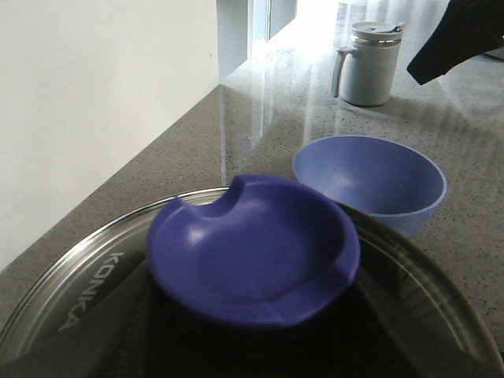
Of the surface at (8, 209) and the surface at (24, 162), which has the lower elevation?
surface at (8, 209)
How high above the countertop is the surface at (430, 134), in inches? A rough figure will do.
0
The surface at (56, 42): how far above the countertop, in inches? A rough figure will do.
7
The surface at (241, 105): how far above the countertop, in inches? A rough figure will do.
0
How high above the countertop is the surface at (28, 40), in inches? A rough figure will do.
7
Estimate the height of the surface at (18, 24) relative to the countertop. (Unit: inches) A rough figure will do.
8
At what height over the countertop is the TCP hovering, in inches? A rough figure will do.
7
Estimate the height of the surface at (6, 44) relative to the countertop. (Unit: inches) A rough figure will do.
7
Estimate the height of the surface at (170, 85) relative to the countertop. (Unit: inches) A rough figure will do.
2
